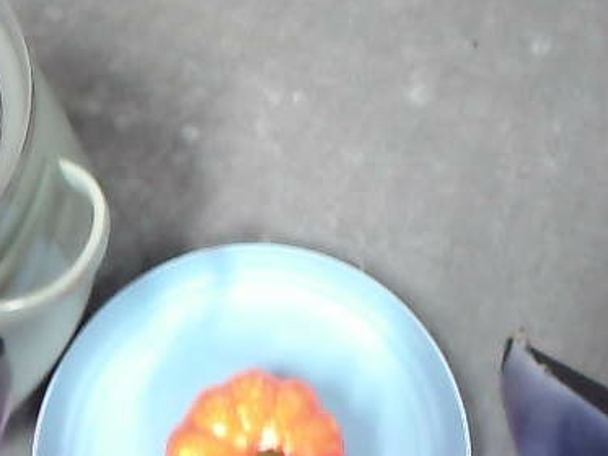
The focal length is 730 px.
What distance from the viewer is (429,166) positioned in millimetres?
438

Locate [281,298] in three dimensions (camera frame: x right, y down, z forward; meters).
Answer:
(-0.012, 0.038, 0.388)

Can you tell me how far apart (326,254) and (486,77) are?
0.161 m

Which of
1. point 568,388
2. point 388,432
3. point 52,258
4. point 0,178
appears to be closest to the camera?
point 568,388

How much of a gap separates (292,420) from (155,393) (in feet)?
0.303

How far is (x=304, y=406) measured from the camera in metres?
0.312

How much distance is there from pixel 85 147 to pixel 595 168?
301 mm

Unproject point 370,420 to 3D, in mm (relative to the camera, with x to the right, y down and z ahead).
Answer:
(33, 95, 365)

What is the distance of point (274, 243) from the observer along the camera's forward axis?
41.1 centimetres

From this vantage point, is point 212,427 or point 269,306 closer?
point 212,427

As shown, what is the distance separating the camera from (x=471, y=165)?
43.8cm

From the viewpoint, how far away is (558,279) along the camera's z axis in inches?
15.96

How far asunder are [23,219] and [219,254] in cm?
12.1

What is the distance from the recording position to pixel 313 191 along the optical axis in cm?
42.8

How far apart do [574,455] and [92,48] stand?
434 mm

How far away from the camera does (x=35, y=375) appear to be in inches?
13.14

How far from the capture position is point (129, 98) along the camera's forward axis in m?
0.457

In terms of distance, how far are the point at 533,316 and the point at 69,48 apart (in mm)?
330

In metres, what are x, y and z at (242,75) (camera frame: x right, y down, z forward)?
(-0.040, -0.098, 0.467)

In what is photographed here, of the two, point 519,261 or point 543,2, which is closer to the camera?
point 519,261

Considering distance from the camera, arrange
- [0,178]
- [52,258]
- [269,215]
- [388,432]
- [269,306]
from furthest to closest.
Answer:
[269,215]
[269,306]
[388,432]
[52,258]
[0,178]

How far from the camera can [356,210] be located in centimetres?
42.3

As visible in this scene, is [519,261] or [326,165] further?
[326,165]
